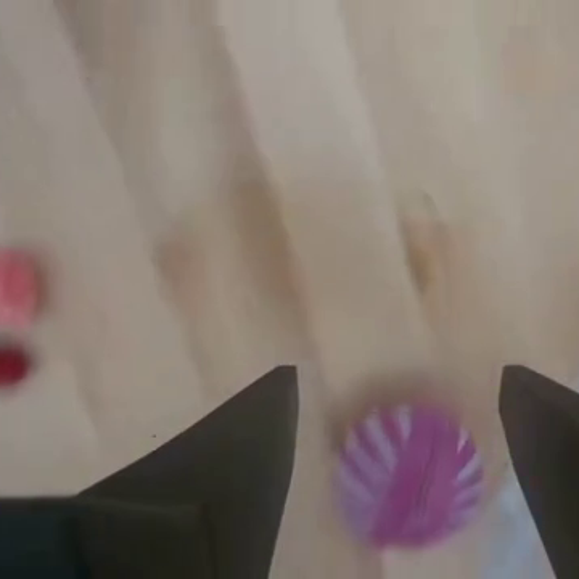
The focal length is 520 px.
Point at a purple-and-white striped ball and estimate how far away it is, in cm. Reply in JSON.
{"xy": [407, 473], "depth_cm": 18.3}
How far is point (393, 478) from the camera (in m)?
0.183
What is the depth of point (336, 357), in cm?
20.7
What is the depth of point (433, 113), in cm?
19.3
